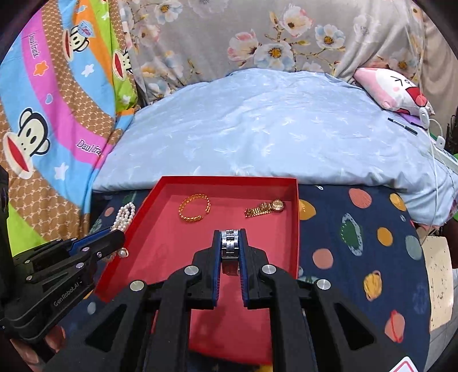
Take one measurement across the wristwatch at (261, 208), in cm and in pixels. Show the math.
Physical size ≈ 6.2 cm
Edge pixels: (245, 211), (284, 204)
Size in the image = √((284 − 245)² + (211 − 204)²) = 40 px
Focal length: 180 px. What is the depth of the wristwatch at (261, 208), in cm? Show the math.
Depth = focal length × physical size ÷ size in the image = 180 × 6.2 ÷ 40 = 27.9 cm
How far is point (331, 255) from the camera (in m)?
0.200
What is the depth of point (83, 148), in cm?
42.9
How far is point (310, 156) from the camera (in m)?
0.305
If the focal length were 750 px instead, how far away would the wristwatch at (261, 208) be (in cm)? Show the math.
Depth = focal length × physical size ÷ size in the image = 750 × 6.2 ÷ 40 = 116.2 cm
